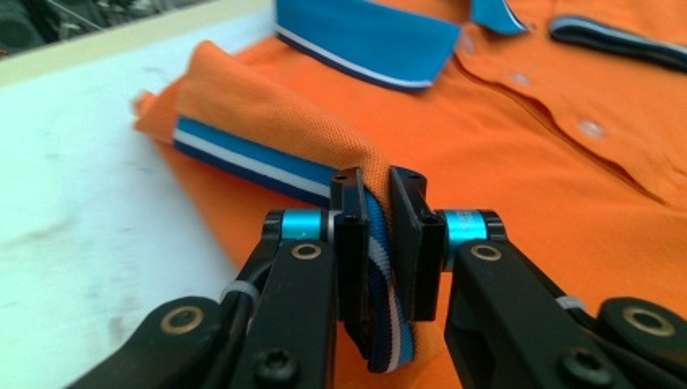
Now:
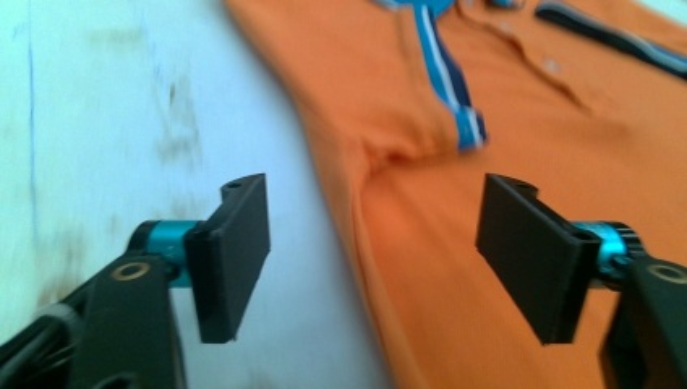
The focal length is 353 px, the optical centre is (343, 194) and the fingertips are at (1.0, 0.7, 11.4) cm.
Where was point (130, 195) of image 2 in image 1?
out of view
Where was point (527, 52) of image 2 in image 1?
[558, 119]
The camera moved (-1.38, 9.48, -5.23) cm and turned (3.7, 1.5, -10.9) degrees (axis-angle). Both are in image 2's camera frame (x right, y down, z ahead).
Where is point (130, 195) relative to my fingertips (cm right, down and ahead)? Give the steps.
Same point in image 1: out of view, so can't triangulate
Depth ~ 13.5 cm
Right of the camera = (x - centre x) * depth / focal length = (130 - 343) * 13.5 / 353 = -8.1 cm
Down from the camera = (y - centre y) * depth / focal length = (195 - 194) * 13.5 / 353 = 0.0 cm
Offset = (right, down, depth) - fingertips = (-8.1, 0.0, 13.5) - (1.0, 0.7, 11.4) = (-9.1, -0.7, 2.1) cm
Between the fingers? no
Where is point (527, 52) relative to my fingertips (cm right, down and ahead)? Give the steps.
Same point in image 1: (558, 119)
Lens distortion: small
Corrected for the turn = (558, 119) rotated by (-3.7, -1.5, 10.9) degrees = (552, 183)
Shift in y = 183 - 52 = 131 px
Pixels from centre = 183 - 194 = -11 px
Depth = (focal length * move down - pixels from centre * move ahead) / shift = (353 * 9.48 - (-11) * (-5.23)) / 131 = (3346.44 - 57.53) / 131 = 3288.91 / 131 = 25.1 cm
Right of the camera ~ 13.2 cm
Down from the camera ~ -10.2 cm
Offset = (right, down, depth) - fingertips = (13.2, -10.2, 25.1) - (1.0, 0.7, 11.4) = (12.2, -10.9, 13.7) cm
Between the fingers? no
